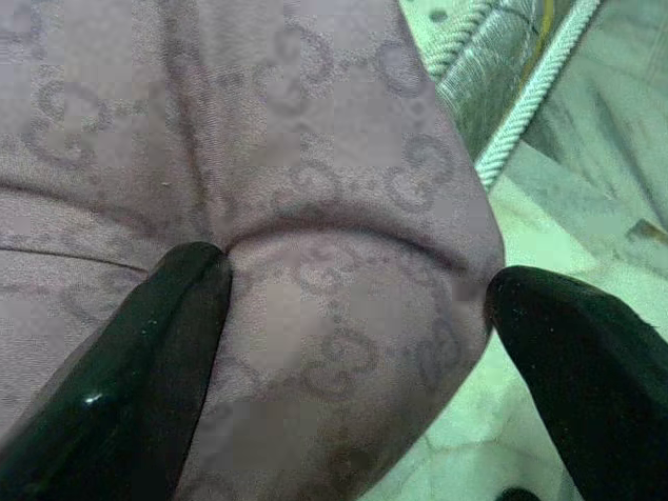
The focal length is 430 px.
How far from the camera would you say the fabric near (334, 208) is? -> 9.4 centimeters
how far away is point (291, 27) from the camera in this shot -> 9.1 centimeters
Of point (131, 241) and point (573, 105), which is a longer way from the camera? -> point (573, 105)
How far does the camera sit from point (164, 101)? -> 9.4 centimeters
